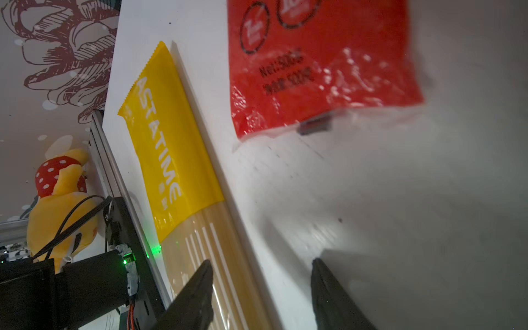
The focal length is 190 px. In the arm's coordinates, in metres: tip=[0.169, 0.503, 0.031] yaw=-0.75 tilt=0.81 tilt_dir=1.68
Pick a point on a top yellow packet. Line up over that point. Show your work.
Top yellow packet: pixel (182, 186)
Spot straight below the gripper: (281, 253)
Gap right in the picture ≈ -0.066 m
Gap up in the picture ≈ 0.036 m
Picture right, in the arm's axes = (cos(yaw), sin(yaw)) = (cos(-0.75), sin(-0.75)) = (0.732, -0.682)
Picture up, in the arm's axes = (-sin(yaw), cos(yaw)) = (0.682, 0.732)
Move = gap right × picture right + gap up × picture up = -0.066 × (0.732, -0.682) + 0.036 × (0.682, 0.732) = (-0.024, 0.071) m
Target = tip + move = (0.169, 0.503) + (-0.024, 0.071) = (0.145, 0.574) m
Length of the move = √((-0.024)² + 0.071²) = 0.075 m
Lined up before the move (within 0.02 m)? 0.075 ≥ 0.02, so no
